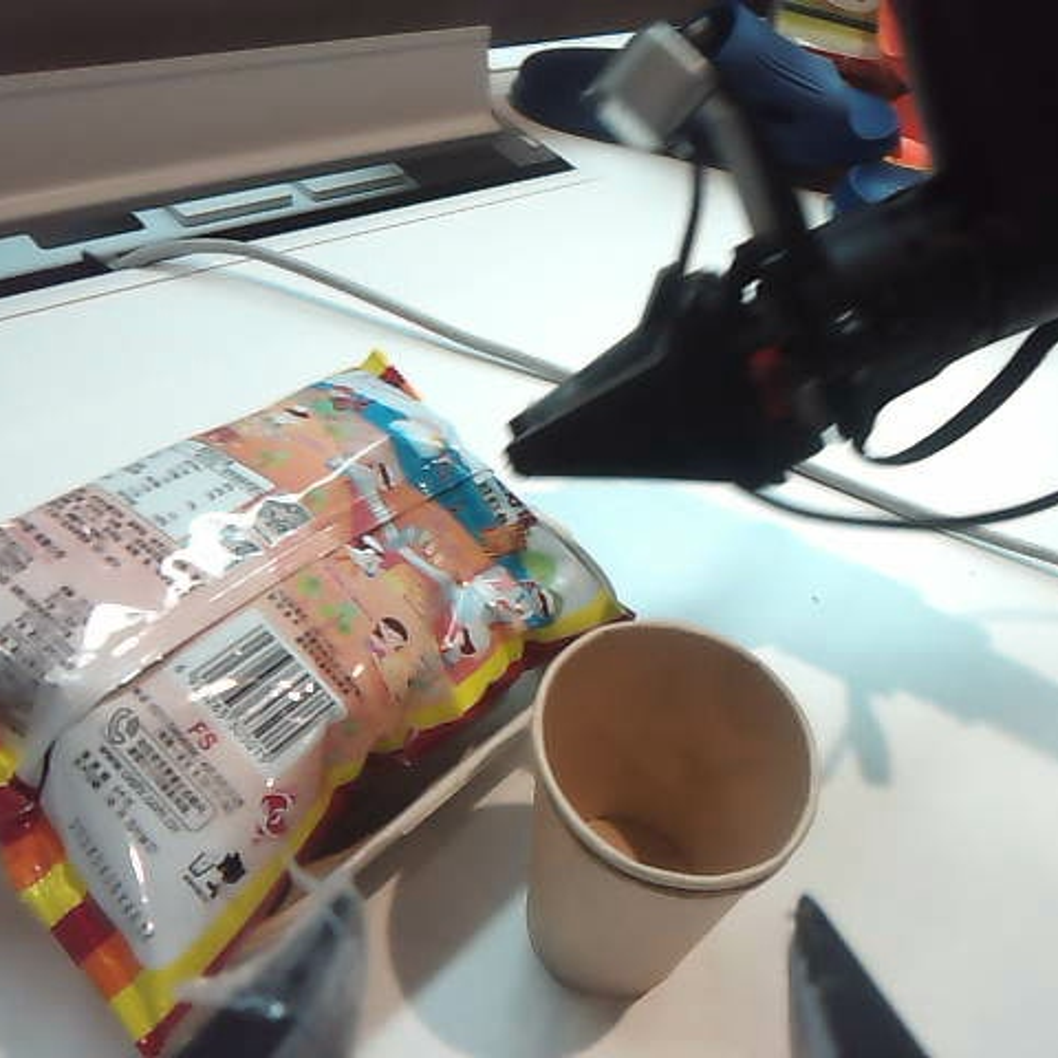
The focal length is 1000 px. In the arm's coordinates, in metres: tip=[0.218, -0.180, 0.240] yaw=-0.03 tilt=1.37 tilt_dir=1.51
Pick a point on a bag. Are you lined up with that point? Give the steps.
Bag: at (234, 664)
Going straight down, the gripper lands: below the picture
Error right in the picture: about -0.083 m
Error up in the picture: about 0.116 m
Picture right, in the arm's axes = (cos(yaw), sin(yaw)) = (cos(-0.03), sin(-0.03)) = (1.000, -0.030)
Picture up, in the arm's axes = (-sin(yaw), cos(yaw)) = (0.030, 1.000)
Move = error right * picture right + error up * picture up = -0.083 * (1.000, -0.030) + 0.116 * (0.030, 1.000) = (-0.080, 0.118) m
Target = tip + move = (0.218, -0.180) + (-0.080, 0.118) = (0.138, -0.062) m
Length of the move = sqrt((-0.080)^2 + 0.118^2) = 0.143 m
Lined up (within 0.02 m)? 0.143 >= 0.02, so no
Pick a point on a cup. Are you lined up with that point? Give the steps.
Cup: at (671, 805)
Going straight down, the gripper lands: below the picture
Error right in the picture: about 0.036 m
Error up in the picture: about 0.137 m
Picture right, in the arm's axes = (cos(yaw), sin(yaw)) = (cos(-0.03), sin(-0.03)) = (1.000, -0.030)
Picture up, in the arm's axes = (-sin(yaw), cos(yaw)) = (0.030, 1.000)
Move = error right * picture right + error up * picture up = 0.036 * (1.000, -0.030) + 0.137 * (0.030, 1.000) = (0.040, 0.136) m
Target = tip + move = (0.218, -0.180) + (0.040, 0.136) = (0.258, -0.044) m
Length of the move = sqrt(0.040^2 + 0.136^2) = 0.142 m
Lined up (within 0.02 m)? 0.142 >= 0.02, so no
